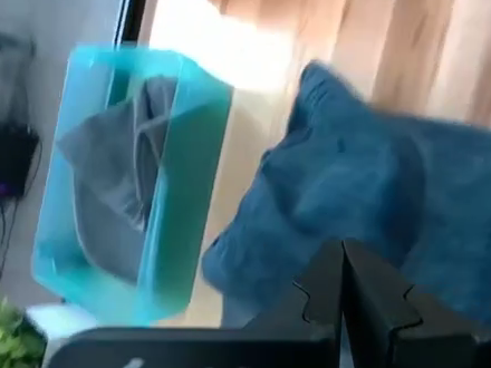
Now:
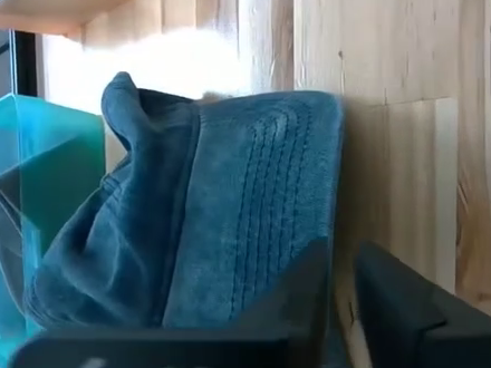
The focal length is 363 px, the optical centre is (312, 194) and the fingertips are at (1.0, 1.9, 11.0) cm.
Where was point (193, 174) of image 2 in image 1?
[429, 185]
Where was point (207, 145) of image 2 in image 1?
[438, 163]
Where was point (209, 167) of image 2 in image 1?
[448, 184]
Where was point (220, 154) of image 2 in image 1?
[457, 175]
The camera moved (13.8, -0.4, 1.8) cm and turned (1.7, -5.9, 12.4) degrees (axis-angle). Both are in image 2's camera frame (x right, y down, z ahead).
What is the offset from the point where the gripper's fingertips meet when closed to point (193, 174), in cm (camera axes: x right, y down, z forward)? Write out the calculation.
Match in image 1: (429, 185)
Lens distortion: small
Corrected for the turn = (429, 185) rotated by (-1.7, 5.9, -12.4) degrees = (468, 166)
Shift in x = 468 - 193 = 275 px
Pixels from centre = 468 - 312 = 156 px
Depth = (focal length × move right - pixels from centre × move ahead) / shift = (363 × 13.8 - 156 × 1.8) / 275 = (5009.4 - 280.8) / 275 = 4728.6 / 275 = 17.2 cm
Right of the camera = (x - centre x) × depth / focal length = (193 - 312) × 17.2 / 363 = -5.6 cm
Down from the camera = (y - centre y) × depth / focal length = (174 - 194) × 17.2 / 363 = -0.9 cm
Offset = (right, down, depth) - fingertips = (-5.6, -0.9, 17.2) - (1.0, 1.9, 11.0) = (-6.6, -2.8, 6.2) cm
Would closing now pinch that exact spot? no
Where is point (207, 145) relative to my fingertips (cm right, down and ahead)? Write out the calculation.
Match in image 1: (438, 163)
Lens distortion: small
Corrected for the turn = (438, 163) rotated by (-1.7, 5.9, -12.4) degrees = (472, 141)
Shift in x = 472 - 207 = 265 px
Pixels from centre = 472 - 312 = 160 px
Depth = (focal length × move right - pixels from centre × move ahead) / shift = (363 × 13.8 - 160 × 1.8) / 265 = (5009.4 - 288) / 265 = 4721.4 / 265 = 17.8 cm
Right of the camera = (x - centre x) × depth / focal length = (207 - 312) × 17.8 / 363 = -5.1 cm
Down from the camera = (y - centre y) × depth / focal length = (145 - 194) × 17.8 / 363 = -2.4 cm
Offset = (right, down, depth) - fingertips = (-5.1, -2.4, 17.8) - (1.0, 1.9, 11.0) = (-6.1, -4.3, 6.8) cm
Would closing now pinch that exact spot? no
